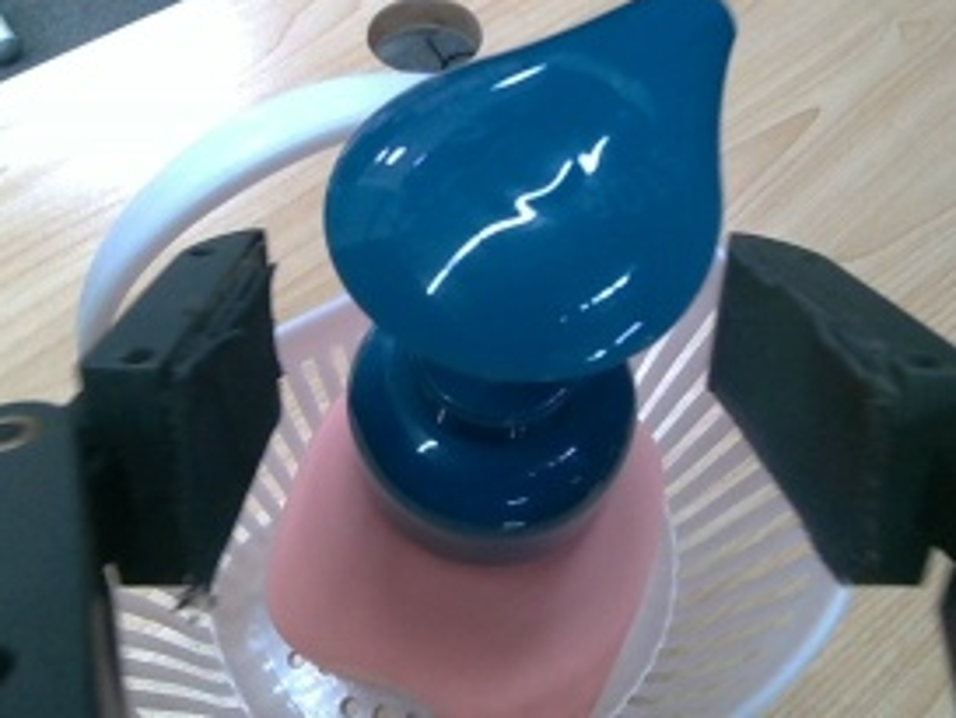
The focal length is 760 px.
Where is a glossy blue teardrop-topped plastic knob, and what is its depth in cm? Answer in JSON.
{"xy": [523, 201], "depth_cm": 5.7}
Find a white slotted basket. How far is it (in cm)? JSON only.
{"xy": [744, 604], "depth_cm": 15.3}
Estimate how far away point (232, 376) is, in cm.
8.5
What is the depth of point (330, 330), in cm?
14.7
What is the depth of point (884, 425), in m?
0.07
